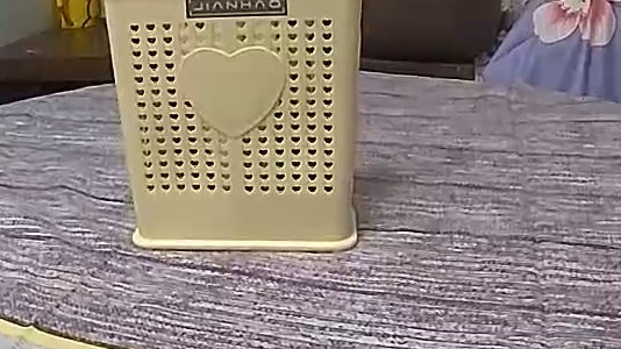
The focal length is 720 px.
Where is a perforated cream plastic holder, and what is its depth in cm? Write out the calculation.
Location: (233, 79)
Opposite edges: (120, 114), (357, 114)
Size in pixels = 357 - 120 = 237 px
Real size ~ 13.0 cm
Depth = focal length * real size / size in pixels = 720 * 13.0 / 237 = 39.5 cm
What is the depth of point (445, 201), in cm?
46.5
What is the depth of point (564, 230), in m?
0.414
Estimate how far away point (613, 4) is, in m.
0.830
